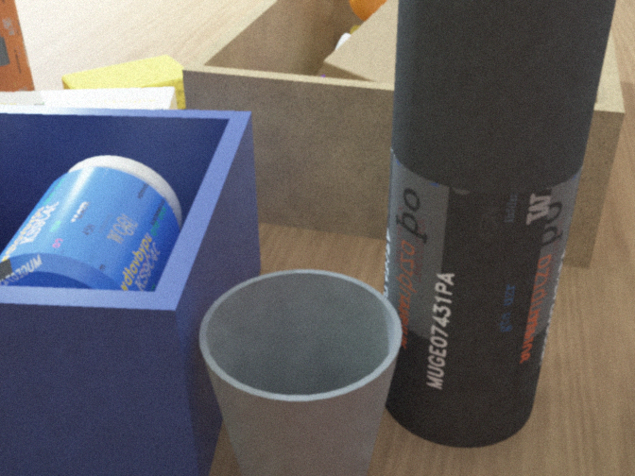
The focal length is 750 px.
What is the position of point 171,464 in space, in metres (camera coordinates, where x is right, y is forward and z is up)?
(-0.069, 0.357, -0.107)

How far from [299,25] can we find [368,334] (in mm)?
474

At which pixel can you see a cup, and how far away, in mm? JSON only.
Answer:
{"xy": [301, 357], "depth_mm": 390}

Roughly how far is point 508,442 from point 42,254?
0.255m

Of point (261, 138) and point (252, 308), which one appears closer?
point (252, 308)

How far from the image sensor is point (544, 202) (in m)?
0.319

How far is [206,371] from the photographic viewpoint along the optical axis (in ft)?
1.210

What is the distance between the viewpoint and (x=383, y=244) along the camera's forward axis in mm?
562

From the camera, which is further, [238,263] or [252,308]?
[238,263]

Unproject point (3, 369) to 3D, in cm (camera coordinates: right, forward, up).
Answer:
(-13.8, 33.2, -5.8)

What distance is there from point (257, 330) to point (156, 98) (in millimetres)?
328

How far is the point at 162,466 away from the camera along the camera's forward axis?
1.177 ft

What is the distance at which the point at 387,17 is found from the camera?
23.58 inches

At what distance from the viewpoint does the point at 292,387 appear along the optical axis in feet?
1.302

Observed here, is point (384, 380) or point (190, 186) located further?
point (190, 186)

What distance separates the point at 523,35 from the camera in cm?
27.6

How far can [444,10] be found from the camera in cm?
28.2

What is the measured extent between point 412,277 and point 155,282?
131mm
